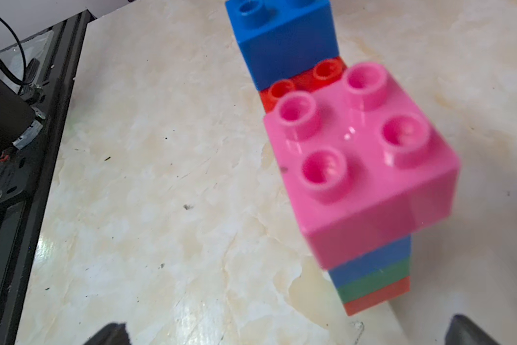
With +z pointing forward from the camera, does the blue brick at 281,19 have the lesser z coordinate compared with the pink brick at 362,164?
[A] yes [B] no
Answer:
B
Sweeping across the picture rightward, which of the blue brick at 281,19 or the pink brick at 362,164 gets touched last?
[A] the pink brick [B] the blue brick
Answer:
A
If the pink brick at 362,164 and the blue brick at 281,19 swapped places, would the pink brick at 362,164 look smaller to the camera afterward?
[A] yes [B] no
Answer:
A
